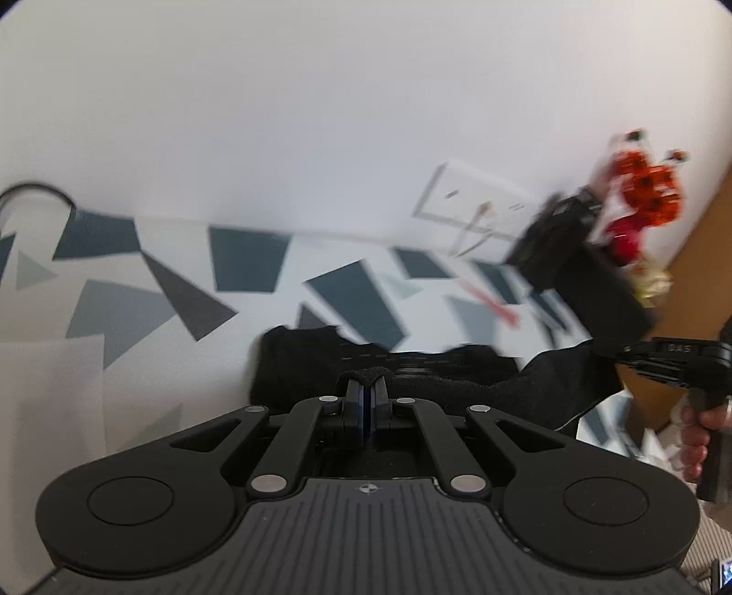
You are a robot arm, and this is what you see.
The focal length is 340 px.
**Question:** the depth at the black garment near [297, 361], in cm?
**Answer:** 26.9cm

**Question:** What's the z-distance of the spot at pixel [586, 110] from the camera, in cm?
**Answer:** 47.9cm

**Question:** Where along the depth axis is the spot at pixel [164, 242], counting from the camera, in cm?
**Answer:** 32.6cm

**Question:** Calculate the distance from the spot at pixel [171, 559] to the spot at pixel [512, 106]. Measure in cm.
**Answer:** 57.7cm

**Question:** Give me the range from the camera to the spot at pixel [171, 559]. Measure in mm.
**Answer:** 35mm

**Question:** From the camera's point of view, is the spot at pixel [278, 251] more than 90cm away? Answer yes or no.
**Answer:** no

